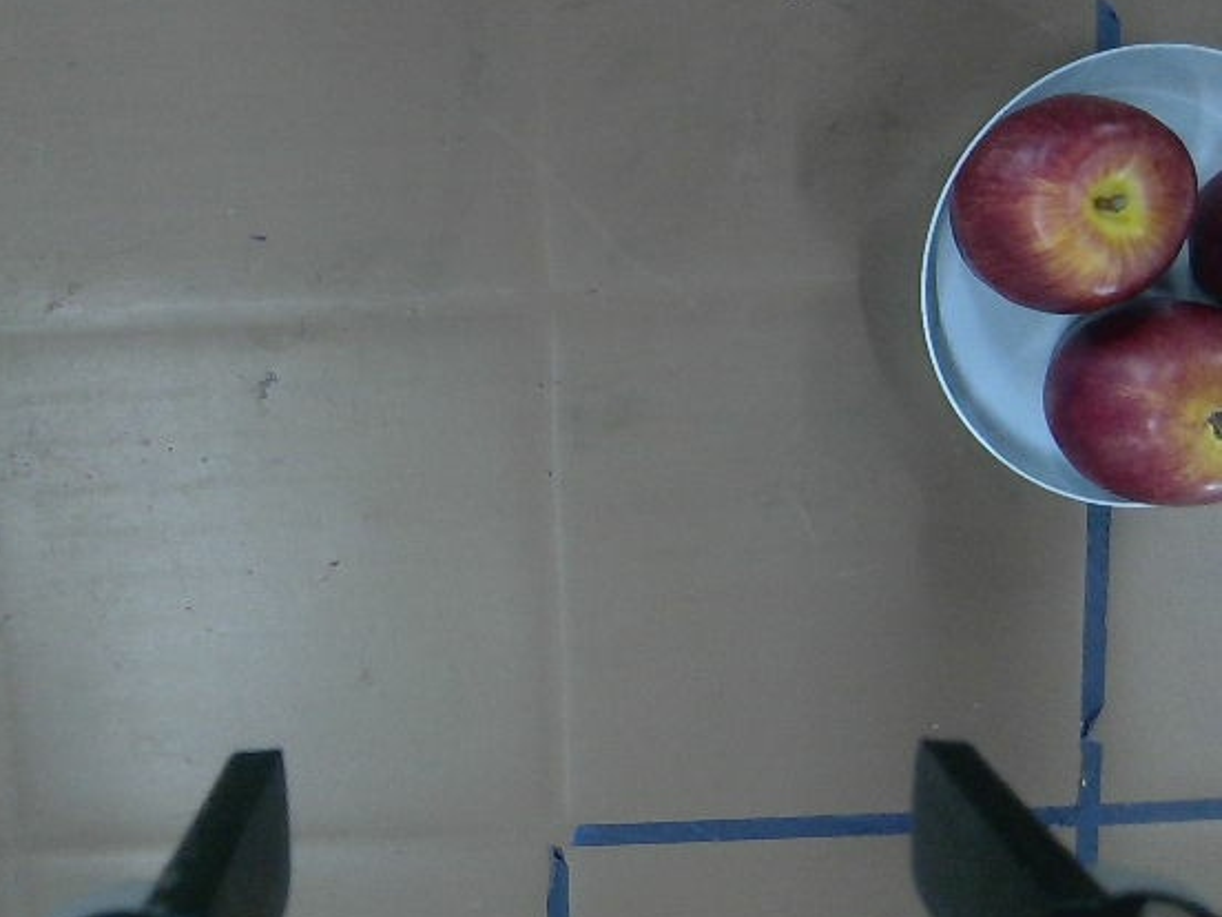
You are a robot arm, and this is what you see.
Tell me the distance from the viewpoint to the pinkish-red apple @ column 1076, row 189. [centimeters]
About 35.2 cm from the camera.
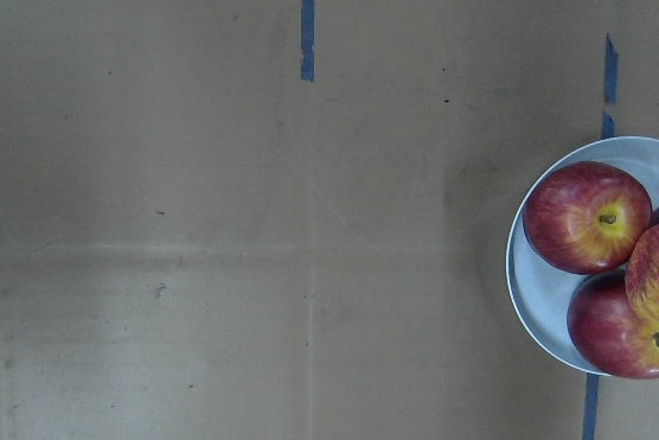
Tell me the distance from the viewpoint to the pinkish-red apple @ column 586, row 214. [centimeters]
About 36.4 cm from the camera.
